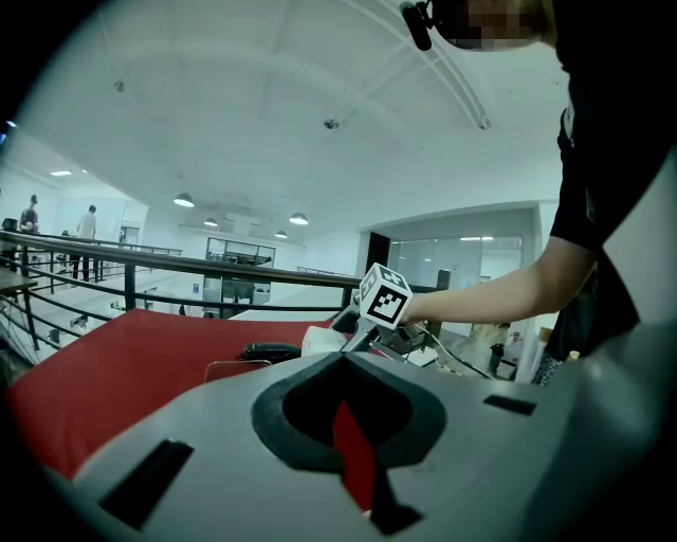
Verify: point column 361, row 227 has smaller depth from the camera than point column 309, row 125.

Nope

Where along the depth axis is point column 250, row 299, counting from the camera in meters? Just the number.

7.45

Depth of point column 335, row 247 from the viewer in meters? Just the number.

5.15

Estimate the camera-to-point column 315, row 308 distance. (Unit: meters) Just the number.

1.10

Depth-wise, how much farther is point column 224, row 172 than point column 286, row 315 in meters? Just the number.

2.50

